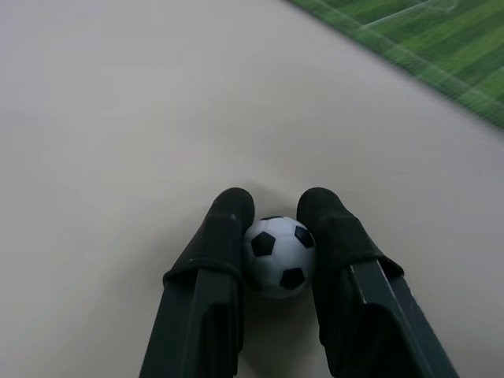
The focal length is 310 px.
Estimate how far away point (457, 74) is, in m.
0.175
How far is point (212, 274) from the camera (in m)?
0.061
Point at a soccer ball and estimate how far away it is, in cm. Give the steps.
Pixel: (277, 253)
Endpoints: (279, 216), (279, 298)
Size in the image = 298 - 216 = 82 px
Physical size ~ 2.0 cm
Depth = focal length * physical size / size in the image = 310 * 2.0 / 82 = 7.6 cm
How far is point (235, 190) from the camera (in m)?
0.095
